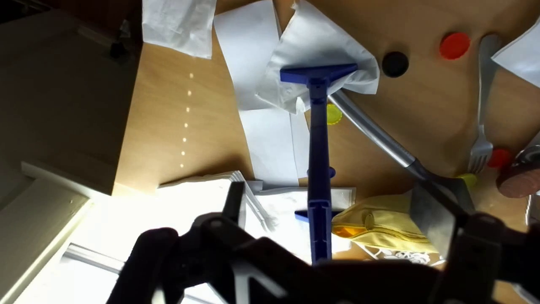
point 229,222 depth: 11.7 centimeters
the upright blue Connect Four-style gameboard @ 319,148 z distance from camera: 28.6 centimeters
camera depth of point 38,43: 91.2 centimeters
Distance (point 162,32, the upright blue Connect Four-style gameboard @ 319,148): 25.6 centimeters
